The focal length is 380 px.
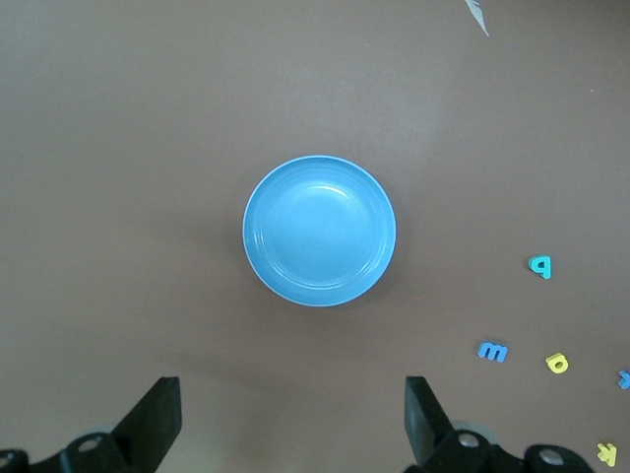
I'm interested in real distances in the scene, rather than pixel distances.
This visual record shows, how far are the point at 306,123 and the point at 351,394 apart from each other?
1.275 feet

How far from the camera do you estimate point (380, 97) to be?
1.580 feet

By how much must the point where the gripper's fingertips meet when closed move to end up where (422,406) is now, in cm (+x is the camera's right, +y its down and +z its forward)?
(4.5, -0.8, -4.0)

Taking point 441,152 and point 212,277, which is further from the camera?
point 212,277

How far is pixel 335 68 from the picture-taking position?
1.565 feet

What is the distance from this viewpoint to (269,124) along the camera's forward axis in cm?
49.3

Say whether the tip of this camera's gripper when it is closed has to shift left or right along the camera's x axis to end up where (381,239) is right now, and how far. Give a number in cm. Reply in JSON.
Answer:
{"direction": "right", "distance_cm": 9.3}

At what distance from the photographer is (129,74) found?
487 mm

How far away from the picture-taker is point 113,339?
1.829 feet

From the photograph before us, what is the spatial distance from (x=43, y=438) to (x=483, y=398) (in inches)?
26.68

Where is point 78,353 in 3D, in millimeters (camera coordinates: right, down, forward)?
(-358, 168, 564)

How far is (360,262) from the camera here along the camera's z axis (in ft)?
1.675

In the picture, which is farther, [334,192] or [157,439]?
[334,192]

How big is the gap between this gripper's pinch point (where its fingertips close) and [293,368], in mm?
411

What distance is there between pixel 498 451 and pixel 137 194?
521 millimetres

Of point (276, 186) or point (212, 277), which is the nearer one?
point (276, 186)

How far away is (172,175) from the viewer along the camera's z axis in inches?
20.06

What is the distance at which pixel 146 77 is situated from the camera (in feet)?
1.599

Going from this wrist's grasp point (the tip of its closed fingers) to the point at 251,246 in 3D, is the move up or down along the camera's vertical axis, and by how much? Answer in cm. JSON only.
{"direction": "up", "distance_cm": 5.4}

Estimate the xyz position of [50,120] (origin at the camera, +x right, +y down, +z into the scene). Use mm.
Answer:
(-355, -159, 502)

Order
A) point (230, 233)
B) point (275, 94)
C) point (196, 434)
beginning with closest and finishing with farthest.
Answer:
point (275, 94) < point (230, 233) < point (196, 434)

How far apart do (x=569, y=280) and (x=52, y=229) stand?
0.718 metres

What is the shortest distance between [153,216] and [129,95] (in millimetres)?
159

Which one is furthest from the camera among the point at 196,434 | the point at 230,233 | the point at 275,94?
the point at 196,434

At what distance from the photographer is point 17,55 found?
488mm

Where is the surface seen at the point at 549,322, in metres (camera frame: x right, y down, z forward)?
(0.324, 0.114, 0.529)
